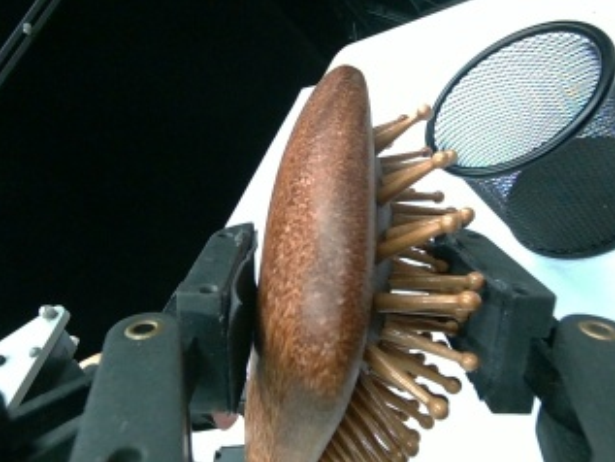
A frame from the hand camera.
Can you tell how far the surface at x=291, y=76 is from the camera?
It's roughly 1.521 metres from the lens.
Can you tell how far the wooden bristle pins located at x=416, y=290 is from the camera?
It's roughly 0.088 metres from the lens.
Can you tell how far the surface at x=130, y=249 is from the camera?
It's roughly 1.247 metres from the lens.
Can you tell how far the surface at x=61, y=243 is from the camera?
It's roughly 1.126 metres from the lens.
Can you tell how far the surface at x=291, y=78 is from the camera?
It's roughly 1.524 metres from the lens.
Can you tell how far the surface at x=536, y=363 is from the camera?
It's roughly 0.071 metres from the lens.
